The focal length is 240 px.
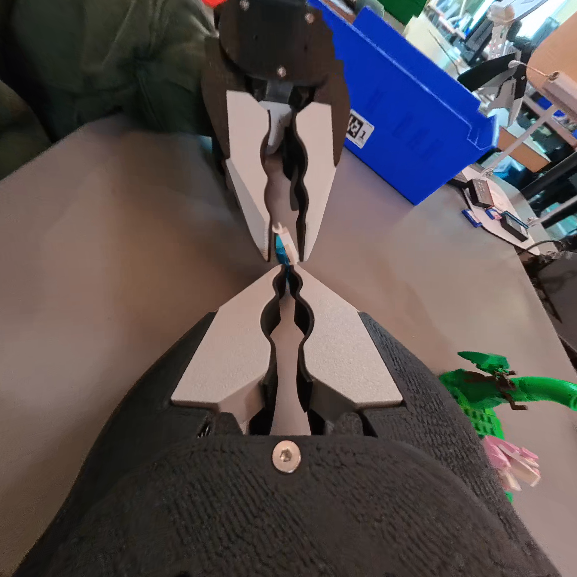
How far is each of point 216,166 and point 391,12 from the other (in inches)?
39.70

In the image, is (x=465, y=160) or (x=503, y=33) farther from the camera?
(x=503, y=33)

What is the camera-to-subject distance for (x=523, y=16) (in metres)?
0.557

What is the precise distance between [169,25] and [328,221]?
19.4cm

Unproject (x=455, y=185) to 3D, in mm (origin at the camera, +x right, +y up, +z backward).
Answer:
(317, 195, -459)

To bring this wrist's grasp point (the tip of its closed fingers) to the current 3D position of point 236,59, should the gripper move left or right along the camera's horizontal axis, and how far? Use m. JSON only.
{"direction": "left", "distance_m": 0.029}

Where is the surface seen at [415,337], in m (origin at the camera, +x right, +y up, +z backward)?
(0.117, -0.045, -0.222)

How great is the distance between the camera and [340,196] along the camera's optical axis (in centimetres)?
28.7

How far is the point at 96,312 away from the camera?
0.438 ft

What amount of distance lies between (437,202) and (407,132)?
14.1cm

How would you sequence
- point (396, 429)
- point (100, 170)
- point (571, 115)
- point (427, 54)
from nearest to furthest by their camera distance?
point (396, 429)
point (100, 170)
point (571, 115)
point (427, 54)

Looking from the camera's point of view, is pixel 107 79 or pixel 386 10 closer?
pixel 107 79

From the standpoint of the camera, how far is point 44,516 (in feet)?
0.308

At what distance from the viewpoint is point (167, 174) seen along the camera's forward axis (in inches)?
7.85

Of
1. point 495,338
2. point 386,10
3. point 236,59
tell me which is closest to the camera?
point 236,59

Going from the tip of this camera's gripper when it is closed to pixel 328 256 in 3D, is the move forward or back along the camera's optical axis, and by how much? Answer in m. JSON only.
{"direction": "forward", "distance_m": 0.076}

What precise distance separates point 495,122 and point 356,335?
46.7cm

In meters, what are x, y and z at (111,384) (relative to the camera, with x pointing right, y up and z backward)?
(-0.089, -0.048, -0.121)

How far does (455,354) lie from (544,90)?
0.484 m

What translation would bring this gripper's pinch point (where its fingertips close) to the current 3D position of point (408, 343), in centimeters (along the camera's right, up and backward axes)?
(10.7, -6.3, -6.2)

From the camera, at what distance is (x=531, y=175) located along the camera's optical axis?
6.114 feet

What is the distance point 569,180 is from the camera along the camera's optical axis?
5.192 feet

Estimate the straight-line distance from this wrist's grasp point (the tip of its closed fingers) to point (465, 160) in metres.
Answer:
0.279

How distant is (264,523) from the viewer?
0.136ft

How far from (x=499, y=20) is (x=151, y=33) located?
980 mm

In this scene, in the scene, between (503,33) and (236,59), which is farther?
(503,33)

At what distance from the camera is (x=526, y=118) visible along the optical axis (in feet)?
6.555
